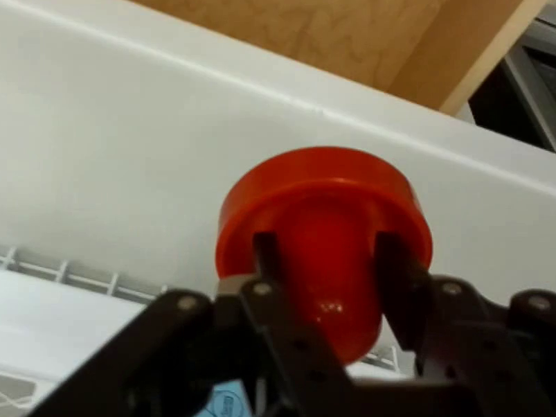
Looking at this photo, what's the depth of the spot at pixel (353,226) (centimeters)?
About 16.9 cm.
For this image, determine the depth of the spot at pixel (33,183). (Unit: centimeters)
About 30.0 cm.
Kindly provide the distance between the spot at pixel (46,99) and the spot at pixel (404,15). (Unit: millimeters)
About 262 mm.
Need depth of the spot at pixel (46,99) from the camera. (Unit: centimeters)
About 25.5 cm.
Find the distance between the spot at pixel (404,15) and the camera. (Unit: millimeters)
About 384 mm.
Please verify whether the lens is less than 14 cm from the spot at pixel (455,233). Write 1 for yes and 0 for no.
0
